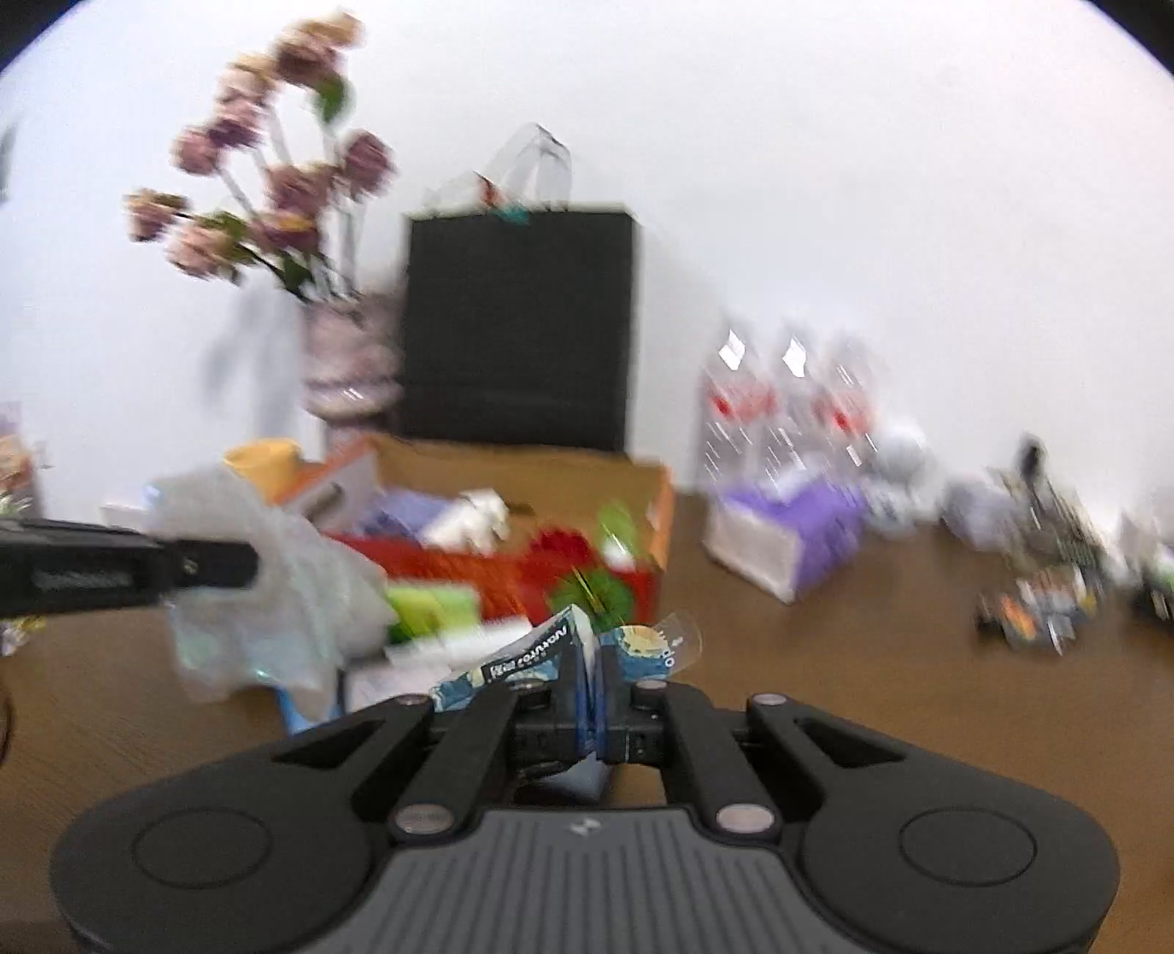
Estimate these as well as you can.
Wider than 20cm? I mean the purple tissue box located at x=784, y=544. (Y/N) N
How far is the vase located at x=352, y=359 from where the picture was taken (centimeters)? 56.3cm
